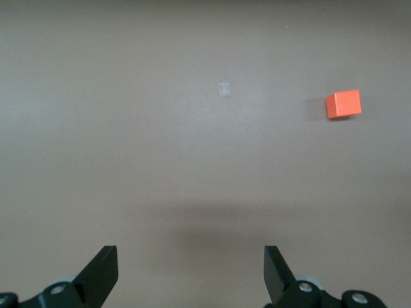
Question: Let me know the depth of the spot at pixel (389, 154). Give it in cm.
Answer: 54.3 centimetres

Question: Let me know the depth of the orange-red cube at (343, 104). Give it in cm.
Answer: 50.4 centimetres

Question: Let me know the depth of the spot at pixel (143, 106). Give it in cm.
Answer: 58.9 centimetres

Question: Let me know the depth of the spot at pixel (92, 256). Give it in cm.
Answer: 61.6 centimetres

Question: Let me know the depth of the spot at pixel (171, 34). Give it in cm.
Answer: 57.5 centimetres

